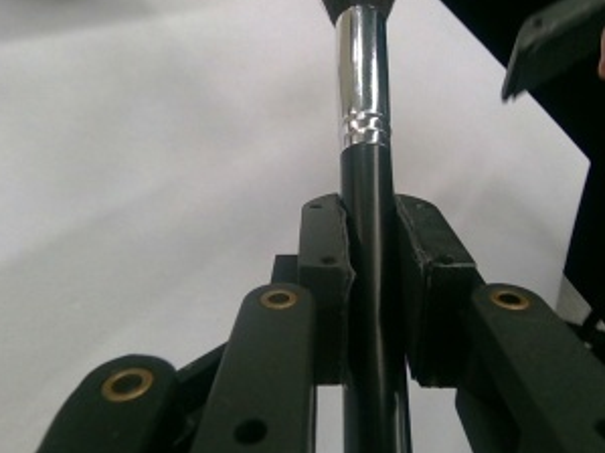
1. How long would a straight line from the point at (577, 164) to the point at (43, 87) be? (Unit: meters) Reply in plain English.
My estimate is 0.43 meters.
2. Can you tell me which is farther away, the point at (577, 164) or the point at (43, 87)? Reply in plain English.
the point at (577, 164)
3. The point at (237, 61) — depth? (Unit: meters) Reply in plain English.
I'd estimate 0.24 meters.
4. distance from camera to the point at (173, 235)? (Unit: meters) Reply in plain English.
0.17 meters, roughly.
